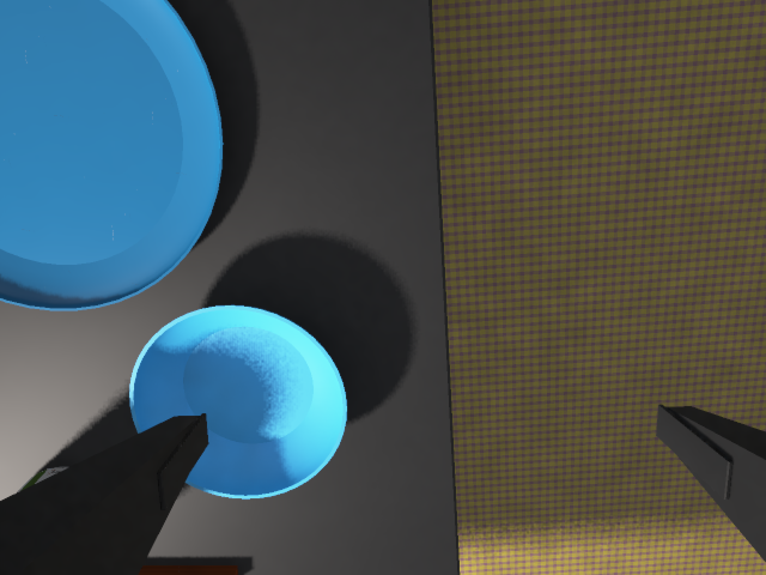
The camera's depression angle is 73 deg.
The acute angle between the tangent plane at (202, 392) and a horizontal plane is 0 deg.
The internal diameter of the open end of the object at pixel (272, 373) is 12.6 centimeters.
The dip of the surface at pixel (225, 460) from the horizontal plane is 46 deg.
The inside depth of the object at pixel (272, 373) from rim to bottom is 2.6 centimeters.
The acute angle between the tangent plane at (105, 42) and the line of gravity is 90 deg.
